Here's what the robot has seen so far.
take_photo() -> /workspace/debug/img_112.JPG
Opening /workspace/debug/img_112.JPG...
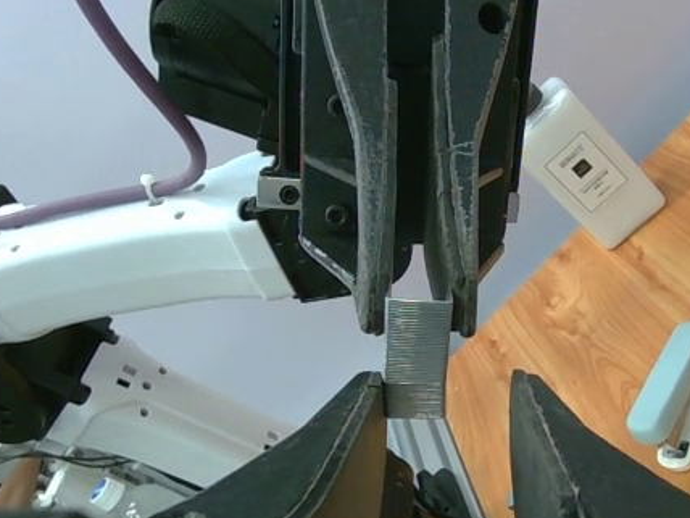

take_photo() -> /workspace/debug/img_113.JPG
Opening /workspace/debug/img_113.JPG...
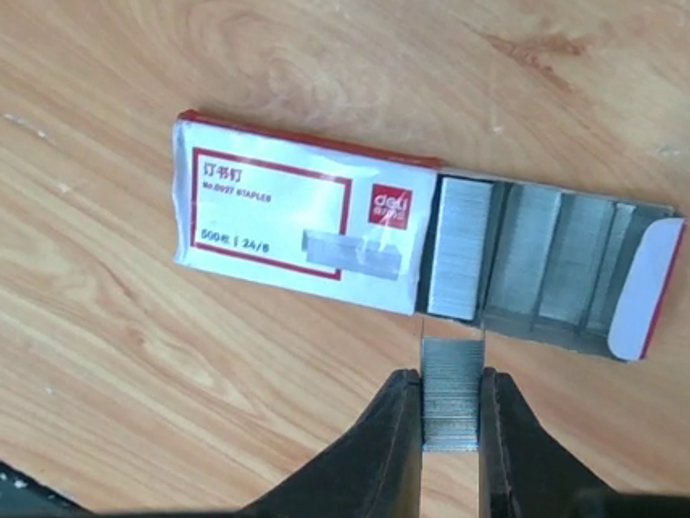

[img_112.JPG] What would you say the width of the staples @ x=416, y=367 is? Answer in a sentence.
I'd estimate 1.2 centimetres.

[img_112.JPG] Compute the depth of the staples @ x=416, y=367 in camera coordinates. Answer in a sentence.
That's 13.5 centimetres.

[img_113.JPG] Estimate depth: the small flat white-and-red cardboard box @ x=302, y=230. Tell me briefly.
17.6 centimetres from the camera.

